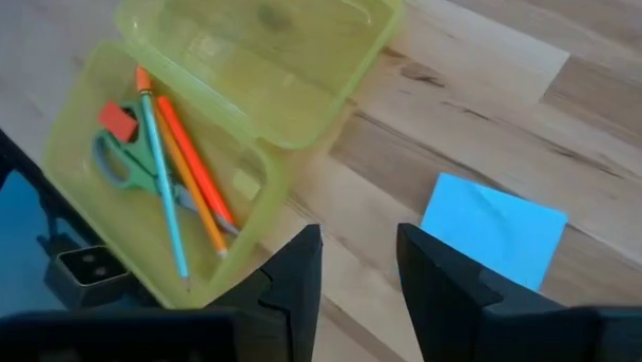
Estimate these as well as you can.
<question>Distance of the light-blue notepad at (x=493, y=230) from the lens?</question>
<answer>20.9 centimetres.</answer>
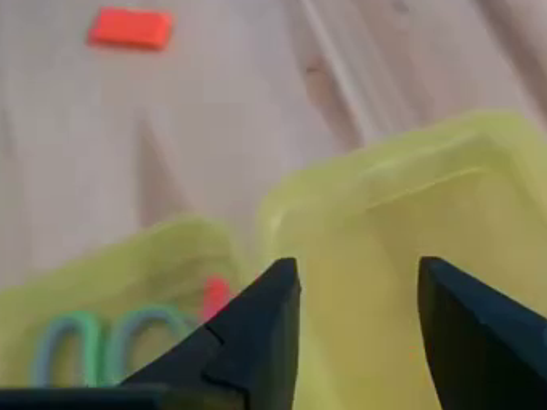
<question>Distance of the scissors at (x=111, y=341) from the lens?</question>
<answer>24.5 centimetres.</answer>
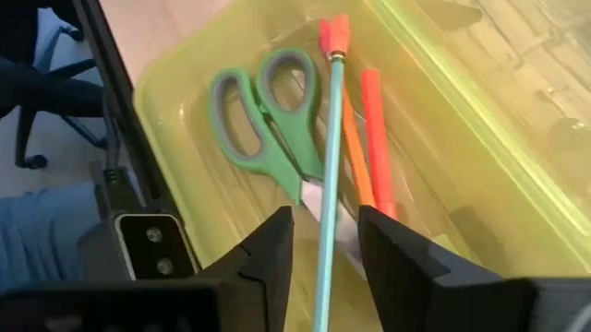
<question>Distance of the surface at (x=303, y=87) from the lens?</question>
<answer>19.3 centimetres.</answer>
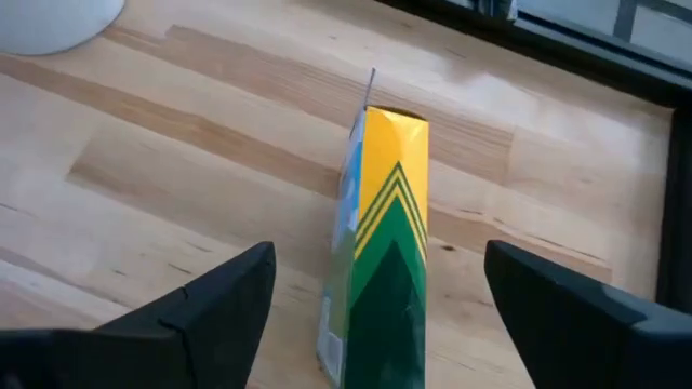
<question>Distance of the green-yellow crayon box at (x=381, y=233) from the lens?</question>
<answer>11.4 centimetres.</answer>
